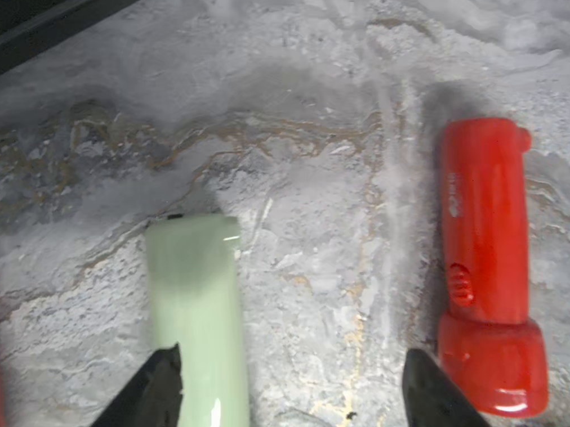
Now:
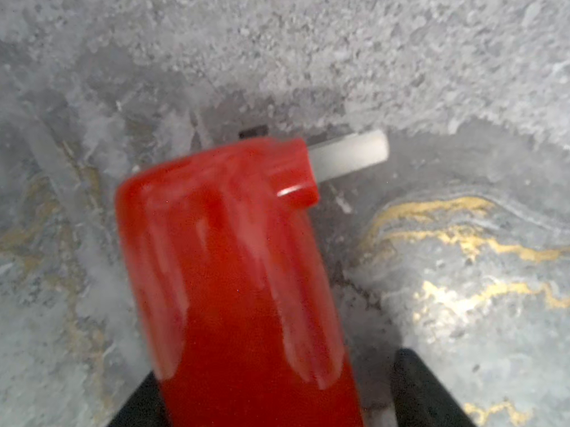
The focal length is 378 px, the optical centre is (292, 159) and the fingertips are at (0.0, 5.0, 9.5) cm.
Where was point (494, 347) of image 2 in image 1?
[544, 255]
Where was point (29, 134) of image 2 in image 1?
[379, 90]
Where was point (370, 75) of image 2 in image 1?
[521, 121]
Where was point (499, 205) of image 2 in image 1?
[556, 192]
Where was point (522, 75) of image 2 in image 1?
out of view
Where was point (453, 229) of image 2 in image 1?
[538, 196]
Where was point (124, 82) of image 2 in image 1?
[427, 85]
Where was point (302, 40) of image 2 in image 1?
[500, 97]
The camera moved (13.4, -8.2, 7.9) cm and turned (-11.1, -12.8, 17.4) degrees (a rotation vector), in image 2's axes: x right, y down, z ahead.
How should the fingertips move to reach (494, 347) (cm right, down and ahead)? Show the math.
Match in image 1: (544, 255)
Lens distortion: small
Corrected for the turn = (544, 255) rotated by (11.1, 12.8, -17.4) degrees = (695, 84)
Parallax in y = 84 - 347 = -263 px
Pixels from centre = 84 - 159 = -75 px
Depth = (focal length * move down - pixels from centre * move ahead) / parallax = (378 * (-8.2) - (-75) * 7.9) / (-263) = (-3099.6 - (-592.5)) / (-263) = -2507.1 / (-263) = 9.5 cm
Right of the camera ≈ 5.1 cm
Down from the camera ≈ 4.5 cm
From the fingertips = (right, down, depth) - fingertips = (5.1, 4.5, 9.5) - (0.0, 5.0, 9.5) = (5.1, -0.5, 0.0) cm
Would the fingertips close on that exact spot? no
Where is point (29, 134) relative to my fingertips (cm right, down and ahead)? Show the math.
Match in image 1: (379, 90)
Lens distortion: small
Corrected for the turn = (379, 90) rotated by (11.1, 12.8, -17.4) degrees = (441, -38)
Parallax in x = 441 - 29 = 412 px
Pixels from centre = 441 - 292 = 149 px
Depth = (focal length * move right - pixels from centre * move ahead) / parallax = (378 * 13.4 - 149 * 7.9) / 412 = (5065.2 - 1177.1) / 412 = 3888.1 / 412 = 9.4 cm
Right of the camera = (x - centre x) * depth / focal length = (29 - 292) * 9.4 / 378 = -6.5 cm
Down from the camera = (y - centre y) * depth / focal length = (134 - 159) * 9.4 / 378 = -0.6 cm
From the fingertips = (right, down, depth) - fingertips = (-6.5, -0.6, 9.4) - (0.0, 5.0, 9.5) = (-6.5, -5.6, -0.1) cm
Would the fingertips close on that exact spot? no
